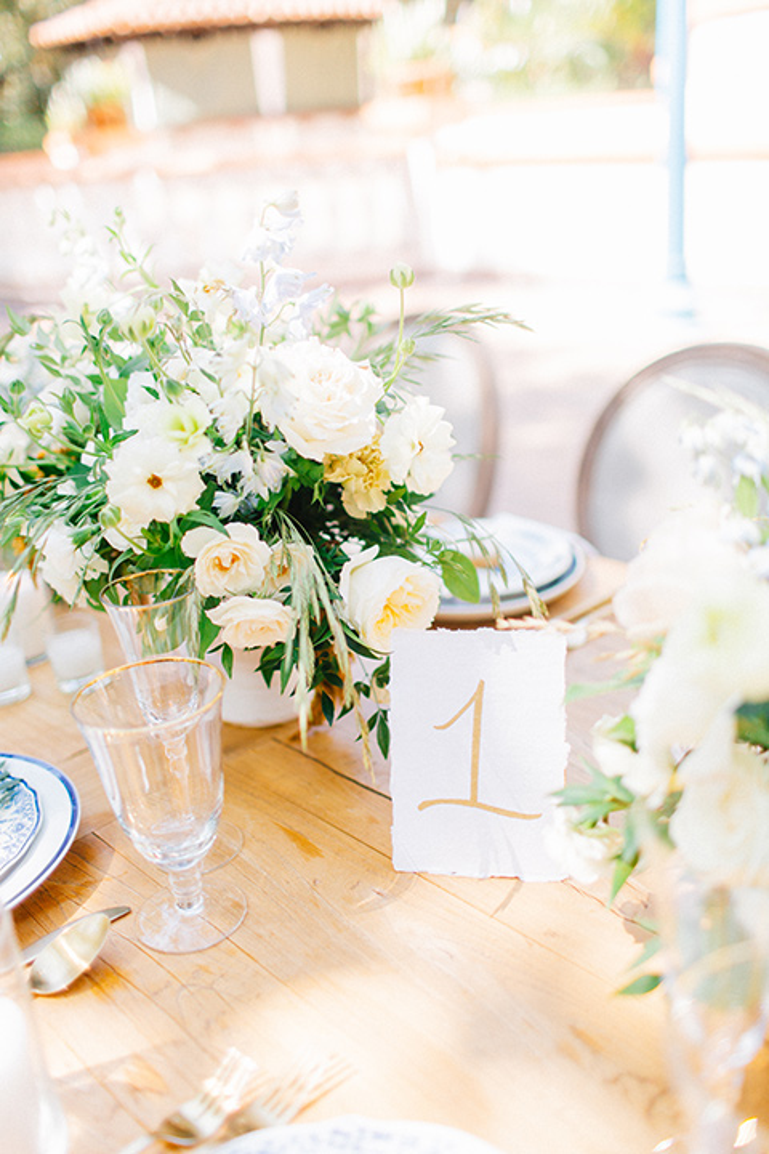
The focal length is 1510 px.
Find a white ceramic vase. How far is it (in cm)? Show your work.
Pixel: (255, 694)
Edge pixels: (212, 656), (277, 723)
Size in pixels = sqrt((277 - 212)^2 + (723 - 656)^2) = 93 px
Physical size: about 7.1 cm
Distance = focal length * physical size / size in pixels = 1510 * 7.1 / 93 = 115.3 cm
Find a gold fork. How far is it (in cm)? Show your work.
Pixel: (287, 1097)
Edge pixels: (201, 1149), (346, 1060)
Size in pixels = sqrt((346 - 201)^2 + (1149 - 1060)^2) = 170 px
Physical size: about 9.0 cm
Distance = focal length * physical size / size in pixels = 1510 * 9.0 / 170 = 79.9 cm
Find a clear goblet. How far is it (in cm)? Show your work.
Pixel: (165, 789)
Edge pixels: (143, 664), (197, 949)
Size in pixels = sqrt((197 - 143)^2 + (949 - 664)^2) = 290 px
Physical size: about 17.2 cm
Distance = focal length * physical size / size in pixels = 1510 * 17.2 / 290 = 89.6 cm
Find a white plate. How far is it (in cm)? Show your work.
Pixel: (361, 1138)
Edge pixels: (220, 1148), (495, 1148)
Size in pixels = 495 - 220 = 275 px
Physical size: about 13.9 cm
Distance = focal length * physical size / size in pixels = 1510 * 13.9 / 275 = 76.3 cm
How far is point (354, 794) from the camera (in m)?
1.042
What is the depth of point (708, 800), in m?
0.726
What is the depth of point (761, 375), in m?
1.548
